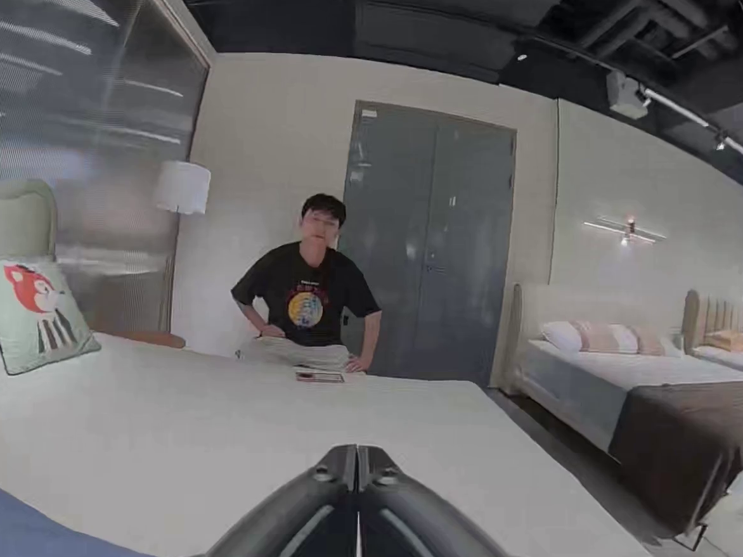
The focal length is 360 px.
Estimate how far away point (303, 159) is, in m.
2.781
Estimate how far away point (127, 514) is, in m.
0.392
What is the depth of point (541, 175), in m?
2.921
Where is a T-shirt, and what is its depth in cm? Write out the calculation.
Pixel: (305, 299)
Endpoints: (283, 331), (339, 253)
Span in the image = √((339 - 283)² + (331 - 253)²) = 96 px
True span ≈ 45.2 cm
Depth = focal length · true span / span in the image = 360 · 45.2 / 96 = 169.5 cm
